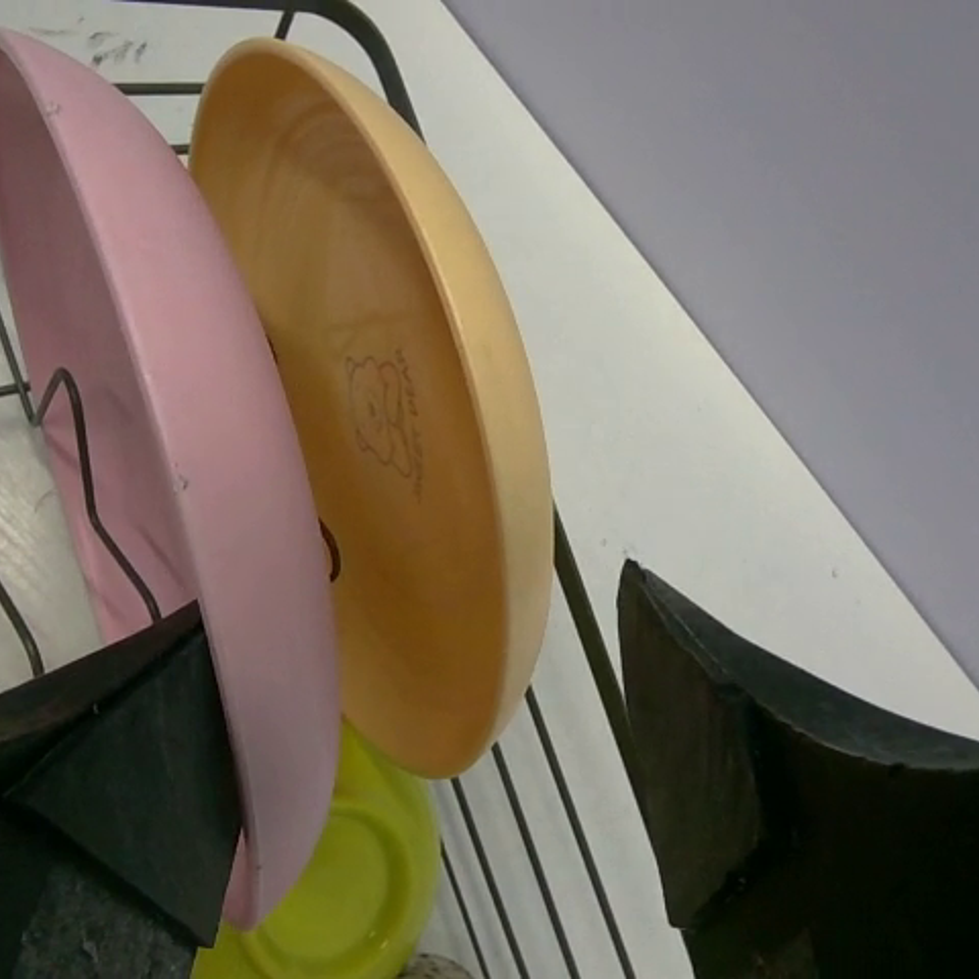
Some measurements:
The sideways correction needed to align the end effector with the pink plate at (127, 294) is 42 millimeters to the left.
To line up with the tan-orange plate at (364, 260), the gripper must shift left.
To be in line with the dish rack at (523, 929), the fingertips should slide 25 millimeters to the right.
The tan-orange plate at (364, 260) has a depth from the camera of 211 millimeters.
